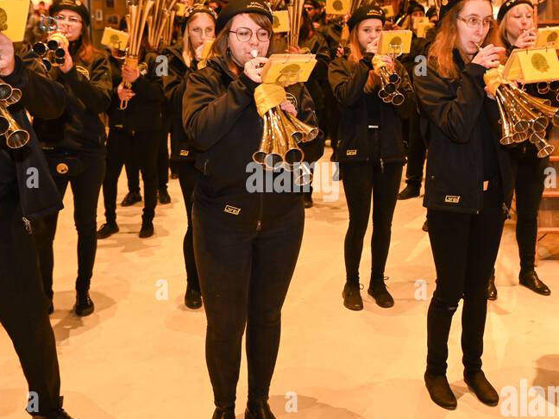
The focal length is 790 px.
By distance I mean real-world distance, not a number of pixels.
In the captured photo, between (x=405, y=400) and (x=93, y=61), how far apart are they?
257cm

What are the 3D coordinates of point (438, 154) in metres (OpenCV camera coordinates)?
(0.65, -0.22, 3.21)

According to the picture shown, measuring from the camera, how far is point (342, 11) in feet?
20.1

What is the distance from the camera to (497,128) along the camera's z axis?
315cm

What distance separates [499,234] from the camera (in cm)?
328

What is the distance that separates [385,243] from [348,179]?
45 cm

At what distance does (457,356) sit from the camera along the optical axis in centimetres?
390

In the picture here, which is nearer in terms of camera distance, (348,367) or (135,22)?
(348,367)

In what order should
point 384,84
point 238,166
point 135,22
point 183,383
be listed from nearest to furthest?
point 238,166
point 183,383
point 384,84
point 135,22

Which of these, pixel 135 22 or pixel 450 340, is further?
pixel 135 22

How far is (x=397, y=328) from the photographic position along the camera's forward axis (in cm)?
431

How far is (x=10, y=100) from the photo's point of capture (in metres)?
2.59

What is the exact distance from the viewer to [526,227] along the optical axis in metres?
4.92

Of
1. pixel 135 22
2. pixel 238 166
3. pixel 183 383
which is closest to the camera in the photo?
pixel 238 166

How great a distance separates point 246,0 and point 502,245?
3515 millimetres

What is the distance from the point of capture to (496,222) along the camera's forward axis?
10.5 ft

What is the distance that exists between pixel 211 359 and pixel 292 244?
21.8 inches

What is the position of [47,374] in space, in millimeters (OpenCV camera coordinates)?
(-892, 634, 3021)

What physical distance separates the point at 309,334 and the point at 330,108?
3.89 m

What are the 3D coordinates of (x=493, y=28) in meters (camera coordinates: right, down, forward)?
(0.89, -0.76, 3.26)

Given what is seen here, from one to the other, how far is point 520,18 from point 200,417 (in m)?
2.44

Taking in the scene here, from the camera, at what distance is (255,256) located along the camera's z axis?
2910 mm
